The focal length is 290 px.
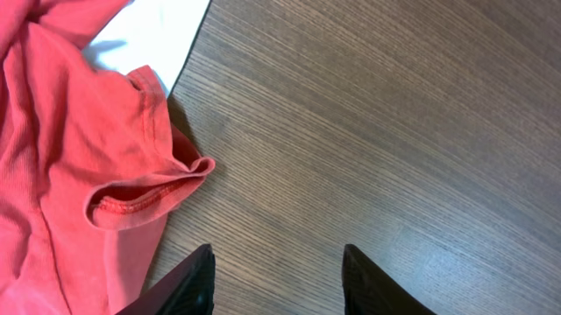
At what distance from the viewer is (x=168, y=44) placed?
189 mm

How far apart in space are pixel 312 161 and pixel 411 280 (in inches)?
5.24

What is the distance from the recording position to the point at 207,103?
0.658 ft

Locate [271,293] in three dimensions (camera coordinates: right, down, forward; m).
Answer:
(-0.007, 0.103, 0.216)

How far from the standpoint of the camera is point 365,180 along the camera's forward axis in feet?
0.734

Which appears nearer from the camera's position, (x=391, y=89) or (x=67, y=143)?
(x=67, y=143)

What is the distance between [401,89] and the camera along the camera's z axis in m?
0.224

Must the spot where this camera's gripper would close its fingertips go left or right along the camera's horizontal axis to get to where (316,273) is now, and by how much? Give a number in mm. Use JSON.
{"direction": "right", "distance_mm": 28}

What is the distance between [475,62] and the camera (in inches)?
9.23

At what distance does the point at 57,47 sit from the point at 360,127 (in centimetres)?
20.2

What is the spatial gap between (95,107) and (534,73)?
34.4cm

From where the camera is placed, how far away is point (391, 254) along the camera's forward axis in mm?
231

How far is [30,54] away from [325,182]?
0.200 metres

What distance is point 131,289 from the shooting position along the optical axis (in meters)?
0.178

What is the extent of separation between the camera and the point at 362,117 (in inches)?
8.68

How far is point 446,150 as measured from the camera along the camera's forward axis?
0.235 m

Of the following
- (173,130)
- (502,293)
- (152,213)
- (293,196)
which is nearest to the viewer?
(152,213)

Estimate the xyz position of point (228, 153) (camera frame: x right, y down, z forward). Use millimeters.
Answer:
(-38, -3, 205)

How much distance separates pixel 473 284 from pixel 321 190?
16.6 cm

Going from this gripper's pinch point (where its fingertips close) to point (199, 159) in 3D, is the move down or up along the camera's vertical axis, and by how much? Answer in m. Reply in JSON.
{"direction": "up", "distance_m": 0.033}

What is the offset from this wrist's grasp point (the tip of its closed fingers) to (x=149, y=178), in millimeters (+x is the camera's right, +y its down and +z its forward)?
(-70, -23, 57)

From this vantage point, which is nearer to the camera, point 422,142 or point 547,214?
point 422,142

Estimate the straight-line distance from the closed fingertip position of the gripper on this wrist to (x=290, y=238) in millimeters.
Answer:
124

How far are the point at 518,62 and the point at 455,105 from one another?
0.071 metres

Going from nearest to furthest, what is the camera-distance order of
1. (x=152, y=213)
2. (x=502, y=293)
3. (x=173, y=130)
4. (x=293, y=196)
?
(x=152, y=213) < (x=173, y=130) < (x=293, y=196) < (x=502, y=293)

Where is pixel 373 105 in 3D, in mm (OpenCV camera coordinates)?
(72, -41, 221)

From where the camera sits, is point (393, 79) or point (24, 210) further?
point (393, 79)
